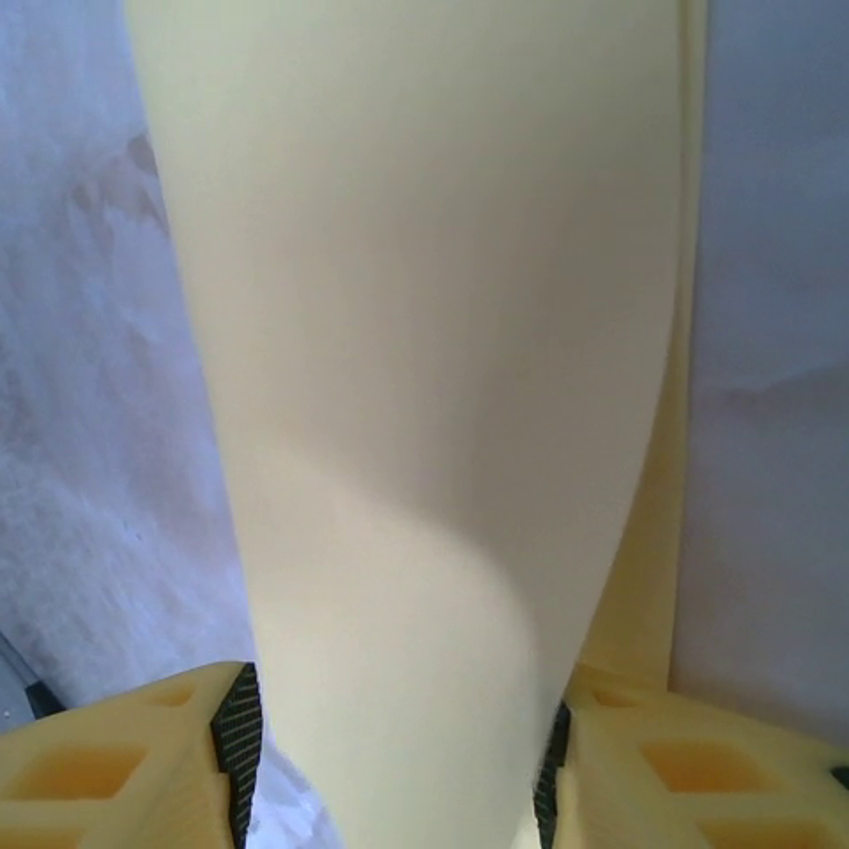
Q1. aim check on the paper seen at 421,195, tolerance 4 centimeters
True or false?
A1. false

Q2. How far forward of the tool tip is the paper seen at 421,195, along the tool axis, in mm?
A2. 25 millimeters

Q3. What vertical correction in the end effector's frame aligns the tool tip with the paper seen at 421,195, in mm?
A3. 61 millimeters up

